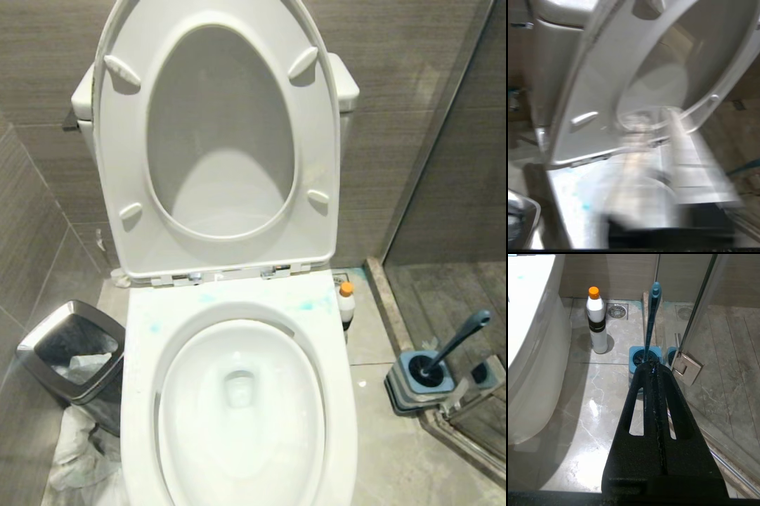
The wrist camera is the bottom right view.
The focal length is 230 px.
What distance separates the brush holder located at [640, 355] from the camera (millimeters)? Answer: 690 millimeters
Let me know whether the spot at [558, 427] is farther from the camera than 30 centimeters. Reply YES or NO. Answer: YES
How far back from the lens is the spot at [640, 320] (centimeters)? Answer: 98.9 centimeters
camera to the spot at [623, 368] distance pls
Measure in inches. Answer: 33.8 inches
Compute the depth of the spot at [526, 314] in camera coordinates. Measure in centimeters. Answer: 44.1 centimeters
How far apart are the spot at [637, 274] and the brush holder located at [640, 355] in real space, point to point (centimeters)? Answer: 42.2 centimeters
